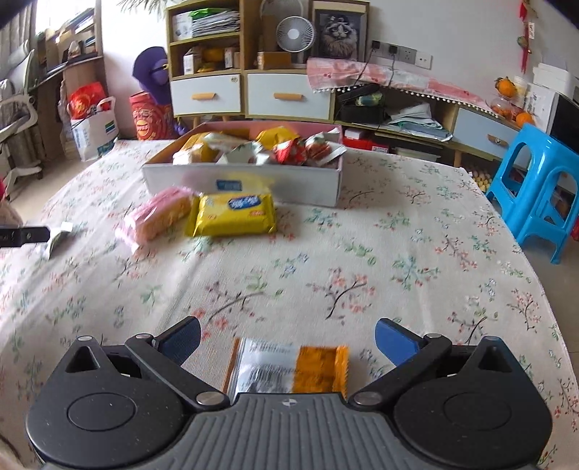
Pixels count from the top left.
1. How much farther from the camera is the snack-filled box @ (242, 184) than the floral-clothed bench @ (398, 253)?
46mm
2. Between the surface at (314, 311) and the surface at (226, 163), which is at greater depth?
The surface at (226, 163)
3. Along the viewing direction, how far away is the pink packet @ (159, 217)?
259mm
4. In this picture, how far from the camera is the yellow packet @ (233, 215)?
249mm
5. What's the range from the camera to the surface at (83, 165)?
1270mm
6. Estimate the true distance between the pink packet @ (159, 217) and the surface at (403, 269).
250mm
